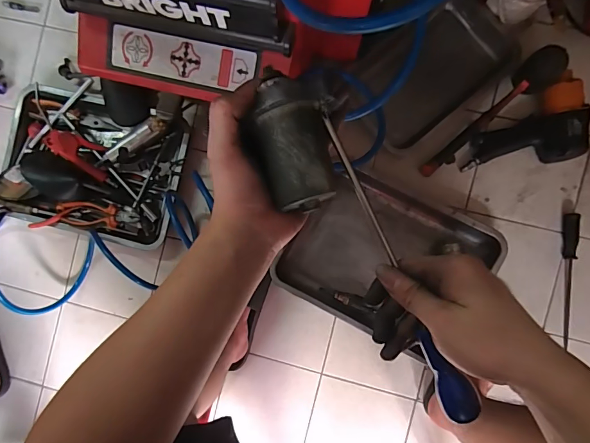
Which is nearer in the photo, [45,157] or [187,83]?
[187,83]

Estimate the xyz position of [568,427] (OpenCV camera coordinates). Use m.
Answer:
(0.172, 0.132, 0.250)

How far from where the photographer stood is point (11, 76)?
91.0 cm

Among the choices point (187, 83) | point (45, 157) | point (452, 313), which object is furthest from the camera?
point (45, 157)

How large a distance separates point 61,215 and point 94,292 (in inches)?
7.33

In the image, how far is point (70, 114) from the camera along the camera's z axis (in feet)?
2.79

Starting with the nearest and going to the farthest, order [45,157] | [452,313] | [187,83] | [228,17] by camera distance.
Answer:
[452,313] → [228,17] → [187,83] → [45,157]

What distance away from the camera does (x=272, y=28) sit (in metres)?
0.52

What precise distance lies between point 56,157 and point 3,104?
0.26 meters

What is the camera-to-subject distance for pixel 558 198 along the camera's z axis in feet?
2.79

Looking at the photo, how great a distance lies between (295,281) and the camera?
0.83 m

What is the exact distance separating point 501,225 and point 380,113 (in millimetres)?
367

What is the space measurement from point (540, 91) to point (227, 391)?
2.859 ft

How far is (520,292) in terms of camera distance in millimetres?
800

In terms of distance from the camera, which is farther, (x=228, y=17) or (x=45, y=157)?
(x=45, y=157)

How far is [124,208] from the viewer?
0.80 m

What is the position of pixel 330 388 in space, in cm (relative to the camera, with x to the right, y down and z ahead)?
(7.4, 35.7, 80.7)

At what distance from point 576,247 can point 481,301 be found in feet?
2.31

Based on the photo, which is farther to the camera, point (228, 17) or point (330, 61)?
point (330, 61)

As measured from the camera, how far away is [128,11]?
57.6cm

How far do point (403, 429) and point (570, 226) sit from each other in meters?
0.53

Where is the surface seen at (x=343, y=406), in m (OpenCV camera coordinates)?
(0.101, 0.397, 0.805)

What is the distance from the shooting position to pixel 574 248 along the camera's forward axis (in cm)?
82.5
